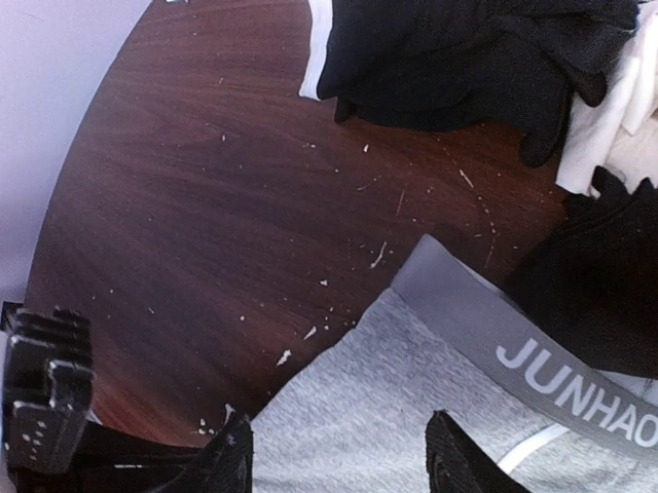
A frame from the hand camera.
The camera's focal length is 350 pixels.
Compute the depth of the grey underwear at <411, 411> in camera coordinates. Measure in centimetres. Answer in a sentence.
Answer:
Seen from the camera, the grey underwear at <411, 411> lies at a depth of 14.8 cm.
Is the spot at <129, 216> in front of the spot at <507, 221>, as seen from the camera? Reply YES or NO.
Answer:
NO
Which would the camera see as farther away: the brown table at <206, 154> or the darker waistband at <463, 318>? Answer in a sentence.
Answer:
Out of the brown table at <206, 154> and the darker waistband at <463, 318>, the one further from the camera is the brown table.
